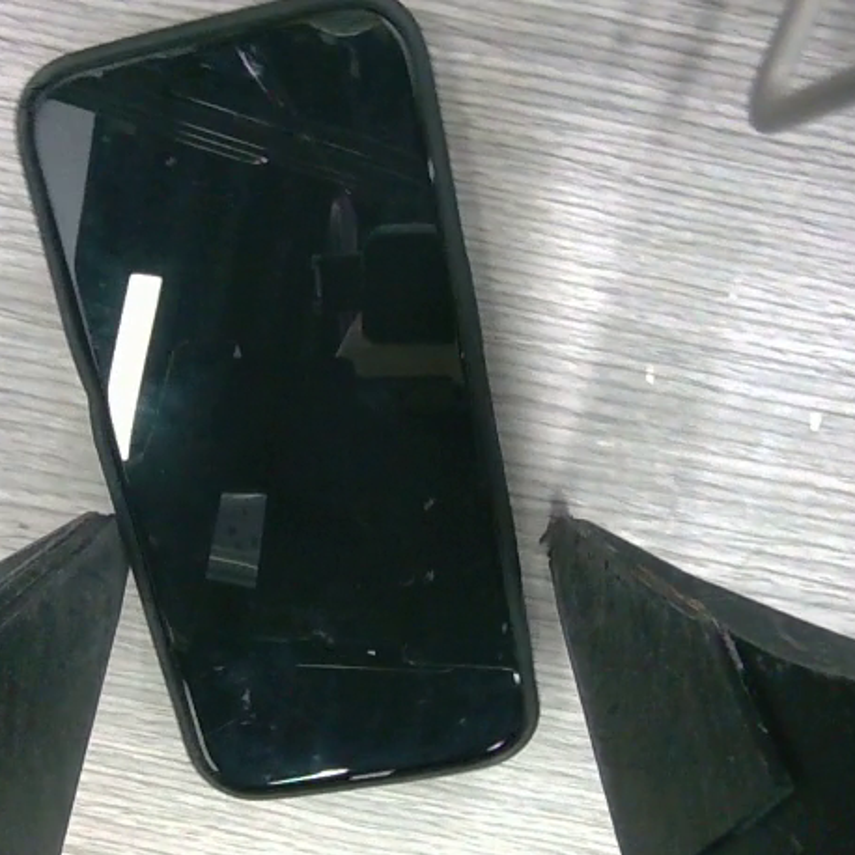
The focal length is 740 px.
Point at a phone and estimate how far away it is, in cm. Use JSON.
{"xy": [238, 172], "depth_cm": 13.5}
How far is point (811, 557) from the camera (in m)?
0.151
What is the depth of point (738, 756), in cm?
8.0
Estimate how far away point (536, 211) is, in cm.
14.0
